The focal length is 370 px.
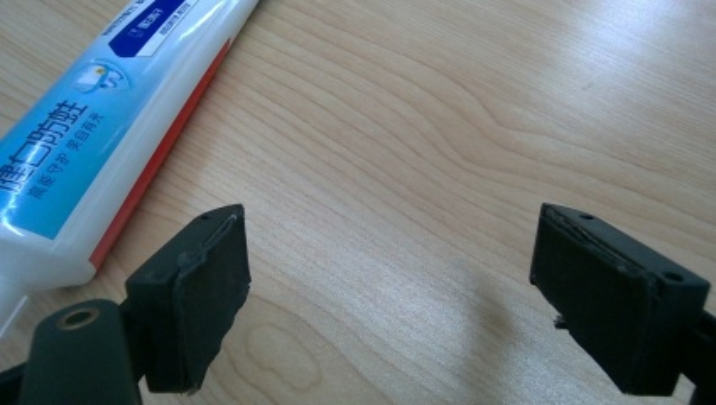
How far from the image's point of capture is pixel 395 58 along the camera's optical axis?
17.3 cm

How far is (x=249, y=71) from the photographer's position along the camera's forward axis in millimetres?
166

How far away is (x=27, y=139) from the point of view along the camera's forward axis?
0.327 feet

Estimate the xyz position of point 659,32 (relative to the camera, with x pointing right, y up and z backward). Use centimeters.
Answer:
(15.5, 8.7, -18.7)

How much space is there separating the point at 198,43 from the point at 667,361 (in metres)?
0.17

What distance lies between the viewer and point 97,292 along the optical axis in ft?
0.38

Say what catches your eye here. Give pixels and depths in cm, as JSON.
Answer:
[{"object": "tube", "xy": [92, 142], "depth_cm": 10.5}]

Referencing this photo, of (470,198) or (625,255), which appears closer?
(625,255)

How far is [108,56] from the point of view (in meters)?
0.12

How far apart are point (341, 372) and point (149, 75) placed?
0.12 metres

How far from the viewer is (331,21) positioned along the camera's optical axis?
0.611ft

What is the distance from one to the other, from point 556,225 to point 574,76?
0.400ft

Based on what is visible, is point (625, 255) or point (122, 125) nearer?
point (625, 255)

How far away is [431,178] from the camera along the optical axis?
0.14m

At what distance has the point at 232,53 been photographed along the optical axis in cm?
17.2

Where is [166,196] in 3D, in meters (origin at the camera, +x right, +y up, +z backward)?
(-0.070, 0.002, -0.134)

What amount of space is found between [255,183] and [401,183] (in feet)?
0.18

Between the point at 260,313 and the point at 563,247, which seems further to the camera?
the point at 260,313
